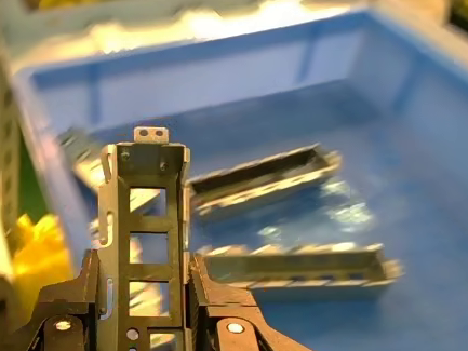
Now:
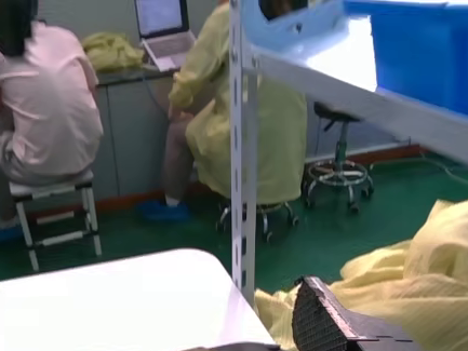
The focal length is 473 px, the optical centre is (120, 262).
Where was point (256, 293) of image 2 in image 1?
[20, 219]
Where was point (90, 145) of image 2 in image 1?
out of view
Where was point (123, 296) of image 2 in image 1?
out of view
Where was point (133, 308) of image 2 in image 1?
out of view
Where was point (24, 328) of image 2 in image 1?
out of view
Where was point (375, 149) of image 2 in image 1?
hidden
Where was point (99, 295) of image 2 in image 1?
out of view
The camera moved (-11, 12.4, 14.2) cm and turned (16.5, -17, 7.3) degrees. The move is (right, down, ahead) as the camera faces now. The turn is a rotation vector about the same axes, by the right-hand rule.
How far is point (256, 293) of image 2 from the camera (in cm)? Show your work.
Same point in image 1: (20, 219)
Lens distortion: small
Corrected for the turn = (20, 219) rotated by (-16.5, 17, -7.3) degrees = (166, 361)
Disparity in x = 166 - 256 = -90 px
Pixels from centre = 166 - 120 = 46 px
Depth = (focal length * move right - pixels from centre * move ahead) / disparity = (473 * (-11) - 46 * 14.2) / (-90) = (-5203 - 653.2) / (-90) = -5856.2 / (-90) = 65.1 cm
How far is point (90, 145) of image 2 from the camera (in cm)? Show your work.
Same point in image 1: out of view, so can't triangulate
Depth ≈ 197.8 cm
